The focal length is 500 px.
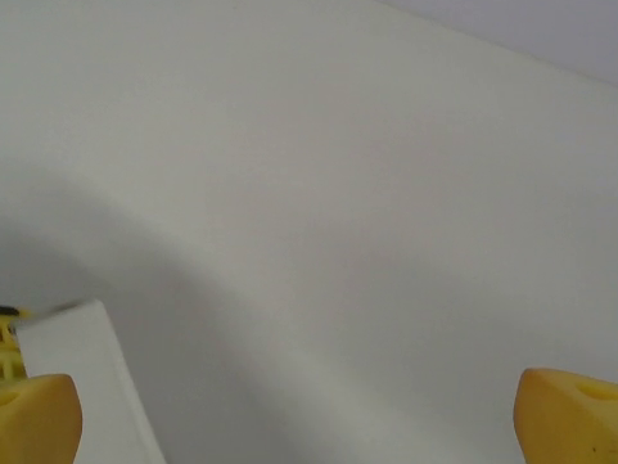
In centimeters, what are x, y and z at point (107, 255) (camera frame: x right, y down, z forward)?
(-14.6, 1.7, 35.8)

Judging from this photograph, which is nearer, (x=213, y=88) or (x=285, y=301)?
(x=285, y=301)

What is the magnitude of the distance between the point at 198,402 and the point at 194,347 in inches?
1.37

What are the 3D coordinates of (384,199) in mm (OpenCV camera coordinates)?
(59, -26, 398)

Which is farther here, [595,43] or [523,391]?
[595,43]

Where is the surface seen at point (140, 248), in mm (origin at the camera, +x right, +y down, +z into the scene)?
(-123, 12, 362)

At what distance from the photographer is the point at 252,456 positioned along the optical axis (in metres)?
0.29

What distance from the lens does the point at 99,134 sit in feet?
1.37

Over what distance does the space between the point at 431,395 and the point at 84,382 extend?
0.20m

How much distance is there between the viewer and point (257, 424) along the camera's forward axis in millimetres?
304

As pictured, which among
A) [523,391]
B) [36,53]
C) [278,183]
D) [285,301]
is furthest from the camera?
[36,53]

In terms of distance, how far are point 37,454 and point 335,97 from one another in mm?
414

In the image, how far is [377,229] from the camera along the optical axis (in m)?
0.38

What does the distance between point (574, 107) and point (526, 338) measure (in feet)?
0.80

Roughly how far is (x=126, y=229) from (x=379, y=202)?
0.19 m

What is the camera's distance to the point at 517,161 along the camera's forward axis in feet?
1.40

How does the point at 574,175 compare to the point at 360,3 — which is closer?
the point at 574,175

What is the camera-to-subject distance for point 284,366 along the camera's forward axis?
323 mm

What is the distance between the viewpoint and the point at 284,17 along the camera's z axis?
0.52 meters

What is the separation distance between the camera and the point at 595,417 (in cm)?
7.5

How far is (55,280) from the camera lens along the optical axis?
0.34 m

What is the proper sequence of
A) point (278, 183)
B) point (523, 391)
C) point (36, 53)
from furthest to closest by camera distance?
point (36, 53) > point (278, 183) > point (523, 391)

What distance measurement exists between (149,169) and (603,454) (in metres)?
0.38
